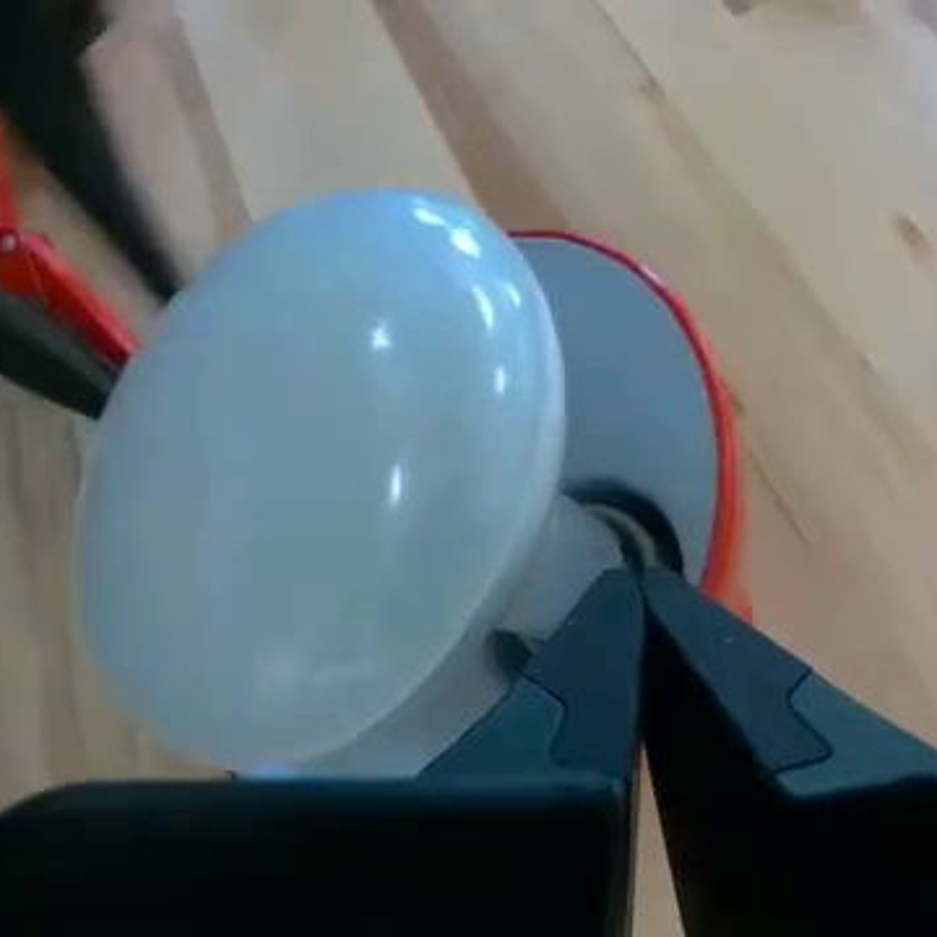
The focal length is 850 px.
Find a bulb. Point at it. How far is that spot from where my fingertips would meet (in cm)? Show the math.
Where the fingertips would meet: at (669, 614), depth ≈ 10.9 cm
Bulb: at (329, 456), depth ≈ 12.2 cm
Ahead = object depth − fingertip depth = 12.2 − 10.9 = 1.3 cm
Right of the fingertips ≈ -4.8 cm
Down from the fingertips ≈ -2.0 cm
Straight-line distance = √(ahead² + right² + down²) = √(1.3² + (-4.8)² + (-2.0)²) = 5.4 cm
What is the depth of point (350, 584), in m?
0.118
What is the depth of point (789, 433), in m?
0.287
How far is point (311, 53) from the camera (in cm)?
41.4
